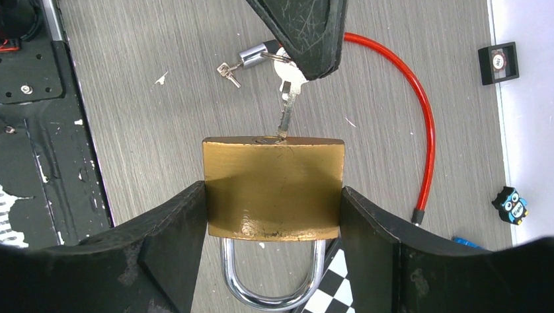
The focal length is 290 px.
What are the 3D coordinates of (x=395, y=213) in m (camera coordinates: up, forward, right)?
(-0.101, 0.503, 0.211)

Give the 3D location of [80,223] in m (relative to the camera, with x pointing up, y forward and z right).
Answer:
(-0.088, 0.373, -0.257)

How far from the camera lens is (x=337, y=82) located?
0.461 m

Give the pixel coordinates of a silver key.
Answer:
[287,96]

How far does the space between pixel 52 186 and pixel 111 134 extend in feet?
0.315

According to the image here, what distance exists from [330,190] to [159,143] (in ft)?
1.052

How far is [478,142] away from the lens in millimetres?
547

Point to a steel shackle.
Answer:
[272, 294]

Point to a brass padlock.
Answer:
(272, 175)

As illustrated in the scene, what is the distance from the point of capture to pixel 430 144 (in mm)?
508

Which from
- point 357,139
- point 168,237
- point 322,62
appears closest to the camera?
point 168,237

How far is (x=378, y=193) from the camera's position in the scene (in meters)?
0.491

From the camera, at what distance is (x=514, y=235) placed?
586 mm

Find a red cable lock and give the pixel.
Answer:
(429,119)

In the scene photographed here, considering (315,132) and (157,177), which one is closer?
(157,177)

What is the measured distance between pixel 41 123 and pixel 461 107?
2.191 feet

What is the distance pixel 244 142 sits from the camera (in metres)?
0.131

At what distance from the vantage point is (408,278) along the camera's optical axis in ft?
0.221

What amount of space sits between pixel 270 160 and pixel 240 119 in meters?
0.302

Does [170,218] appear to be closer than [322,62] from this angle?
Yes

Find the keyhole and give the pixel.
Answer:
(265, 140)

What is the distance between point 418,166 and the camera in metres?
0.511
